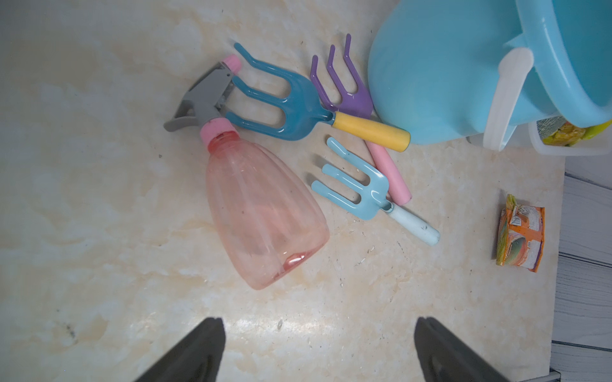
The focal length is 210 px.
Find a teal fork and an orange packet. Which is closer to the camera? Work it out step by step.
Teal fork: at (291, 109), depth ≈ 23.4 cm
Orange packet: at (519, 235), depth ≈ 40.5 cm
Comparison: 23.4 < 40.5
Closer to the camera: teal fork
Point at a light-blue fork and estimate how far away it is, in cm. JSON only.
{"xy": [361, 192], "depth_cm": 27.2}
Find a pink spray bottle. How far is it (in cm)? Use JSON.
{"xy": [261, 212], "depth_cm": 15.5}
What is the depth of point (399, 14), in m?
0.222
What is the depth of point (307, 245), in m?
0.166
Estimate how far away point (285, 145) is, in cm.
24.4
